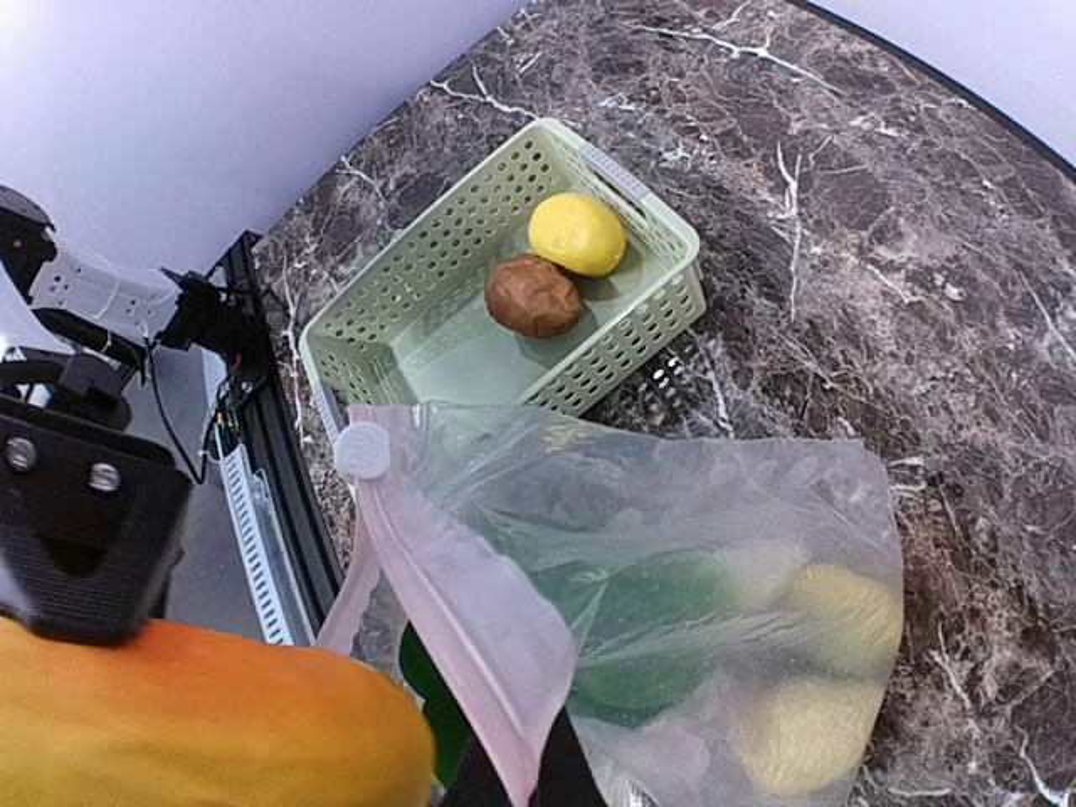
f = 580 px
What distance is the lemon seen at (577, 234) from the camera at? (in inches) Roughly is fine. 17 inches
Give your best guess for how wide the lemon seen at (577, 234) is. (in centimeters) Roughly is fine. 8 centimeters
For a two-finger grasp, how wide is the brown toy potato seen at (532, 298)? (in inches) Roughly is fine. 3 inches
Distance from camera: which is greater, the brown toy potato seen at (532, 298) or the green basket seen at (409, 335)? The green basket
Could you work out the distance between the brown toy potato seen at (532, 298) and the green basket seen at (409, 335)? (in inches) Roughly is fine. 7 inches
